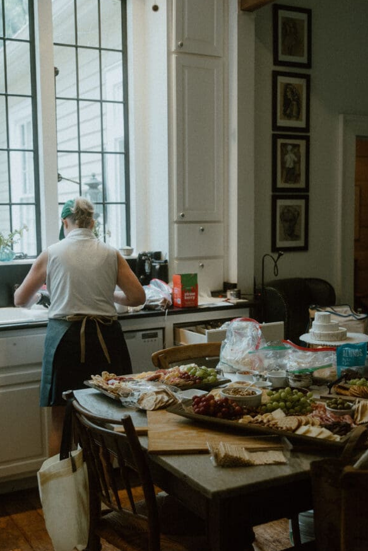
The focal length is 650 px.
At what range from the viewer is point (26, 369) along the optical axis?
347 cm

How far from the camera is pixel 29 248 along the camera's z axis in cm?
426

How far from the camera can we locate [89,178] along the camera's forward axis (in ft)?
14.7

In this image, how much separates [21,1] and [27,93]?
0.57 m

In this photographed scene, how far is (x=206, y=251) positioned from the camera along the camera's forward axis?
14.6 ft

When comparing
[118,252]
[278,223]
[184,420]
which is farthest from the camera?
[278,223]

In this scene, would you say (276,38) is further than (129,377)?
Yes

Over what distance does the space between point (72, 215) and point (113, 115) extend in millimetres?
1543

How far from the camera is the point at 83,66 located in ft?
14.5

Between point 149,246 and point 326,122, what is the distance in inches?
65.9

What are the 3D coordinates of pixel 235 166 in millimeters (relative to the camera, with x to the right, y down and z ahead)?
(348, -741, 4416)

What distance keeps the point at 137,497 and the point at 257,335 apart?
120cm

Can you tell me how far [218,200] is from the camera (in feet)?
14.6

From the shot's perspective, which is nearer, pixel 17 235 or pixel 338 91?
pixel 17 235

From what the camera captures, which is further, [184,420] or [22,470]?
[22,470]

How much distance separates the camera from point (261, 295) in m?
4.35

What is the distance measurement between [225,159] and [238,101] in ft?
1.28

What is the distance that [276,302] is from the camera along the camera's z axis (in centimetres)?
431

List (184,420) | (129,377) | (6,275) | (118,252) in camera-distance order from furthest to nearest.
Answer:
(6,275) → (118,252) → (129,377) → (184,420)

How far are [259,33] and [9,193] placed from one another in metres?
2.06

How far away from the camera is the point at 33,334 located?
3463 millimetres

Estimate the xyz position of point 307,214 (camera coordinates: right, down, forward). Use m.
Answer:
(0.93, -0.47, 4.91)

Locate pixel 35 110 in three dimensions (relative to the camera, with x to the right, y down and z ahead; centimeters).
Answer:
(-97, -108, 425)
